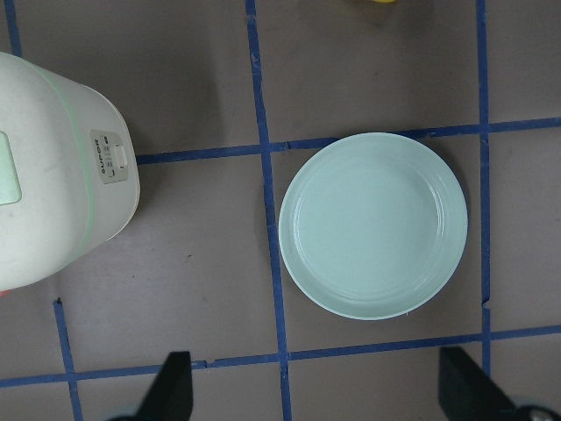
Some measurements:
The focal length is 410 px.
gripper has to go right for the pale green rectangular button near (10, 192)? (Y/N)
N
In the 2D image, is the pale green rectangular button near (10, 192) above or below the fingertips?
Above.
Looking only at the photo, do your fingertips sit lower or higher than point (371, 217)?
Lower.
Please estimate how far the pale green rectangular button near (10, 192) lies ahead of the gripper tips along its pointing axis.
Roughly 10.2 centimetres.
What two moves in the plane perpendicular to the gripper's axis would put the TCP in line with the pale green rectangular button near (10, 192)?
18.3 centimetres left; 5.8 centimetres up.
